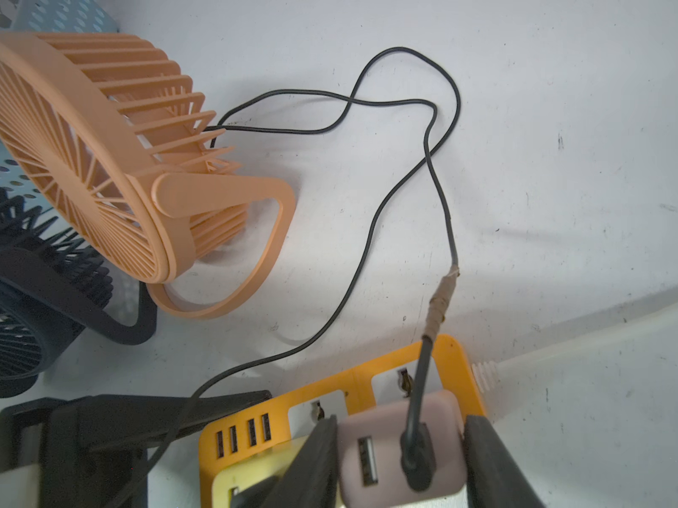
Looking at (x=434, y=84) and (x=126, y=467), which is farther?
(x=434, y=84)

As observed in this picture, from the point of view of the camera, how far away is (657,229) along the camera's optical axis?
0.13 meters

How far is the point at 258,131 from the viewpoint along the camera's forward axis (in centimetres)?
26.9

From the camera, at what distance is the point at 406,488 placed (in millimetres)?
74

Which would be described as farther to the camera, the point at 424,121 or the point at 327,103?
the point at 327,103

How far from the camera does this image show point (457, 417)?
7.8 cm

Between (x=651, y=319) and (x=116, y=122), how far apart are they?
26.6 centimetres

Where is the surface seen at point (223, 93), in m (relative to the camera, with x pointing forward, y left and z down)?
(0.309, 0.112, -0.149)

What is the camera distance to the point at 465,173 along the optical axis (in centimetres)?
17.8

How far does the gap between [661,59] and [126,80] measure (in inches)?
11.74

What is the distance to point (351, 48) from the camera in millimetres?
255

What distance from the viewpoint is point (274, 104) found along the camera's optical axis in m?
0.27

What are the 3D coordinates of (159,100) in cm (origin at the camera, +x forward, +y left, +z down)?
(16.6, 9.1, -7.4)

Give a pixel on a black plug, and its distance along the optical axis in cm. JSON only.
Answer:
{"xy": [417, 458], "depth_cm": 7.2}

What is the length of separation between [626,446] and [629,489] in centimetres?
1.6

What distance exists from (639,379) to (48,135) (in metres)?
0.30

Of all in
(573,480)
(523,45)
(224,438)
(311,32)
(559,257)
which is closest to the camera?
(573,480)

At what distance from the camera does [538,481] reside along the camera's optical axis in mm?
120
